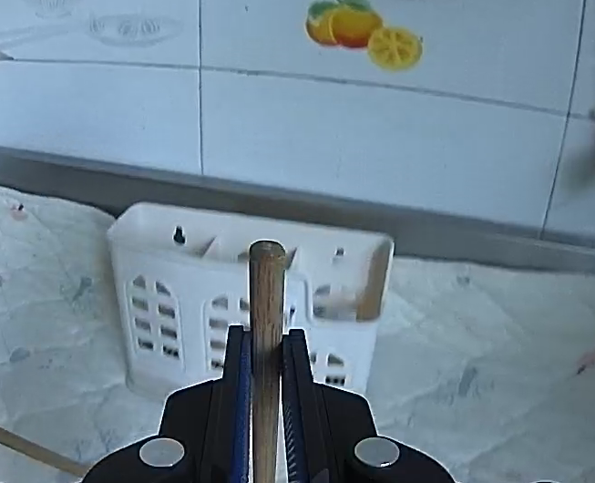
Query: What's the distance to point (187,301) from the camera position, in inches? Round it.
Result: About 15 in
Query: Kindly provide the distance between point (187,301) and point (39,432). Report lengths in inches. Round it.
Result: About 6 in
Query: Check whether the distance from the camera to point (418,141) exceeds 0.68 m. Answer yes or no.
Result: No
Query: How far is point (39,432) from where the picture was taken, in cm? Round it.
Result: About 38 cm
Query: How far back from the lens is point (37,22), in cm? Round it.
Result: About 51 cm
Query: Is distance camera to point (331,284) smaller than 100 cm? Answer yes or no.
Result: Yes
